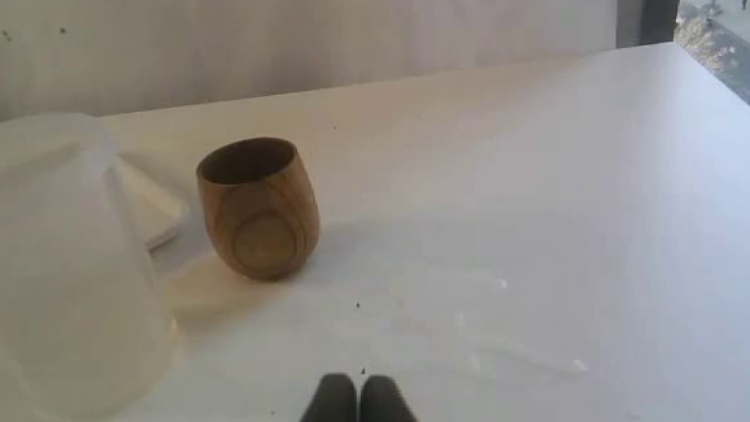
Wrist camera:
The wooden cup at 253,183: how wide? Answer in a sentence.
Answer:
The wooden cup at 253,183 measures 0.077 m across.
